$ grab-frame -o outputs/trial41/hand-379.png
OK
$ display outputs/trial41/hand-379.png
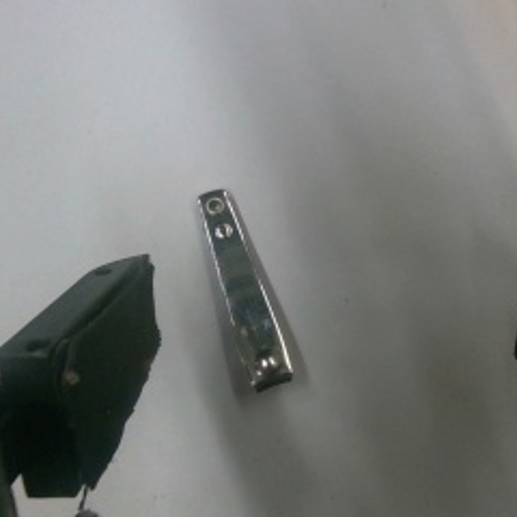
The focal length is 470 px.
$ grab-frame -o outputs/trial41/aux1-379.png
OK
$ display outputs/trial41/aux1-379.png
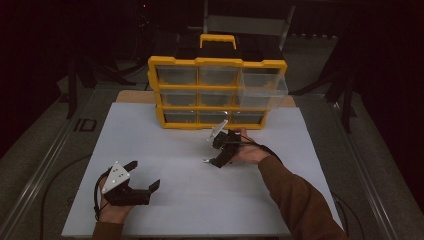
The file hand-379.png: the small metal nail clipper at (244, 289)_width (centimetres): 1.2
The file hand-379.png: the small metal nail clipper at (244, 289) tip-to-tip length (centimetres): 5.7
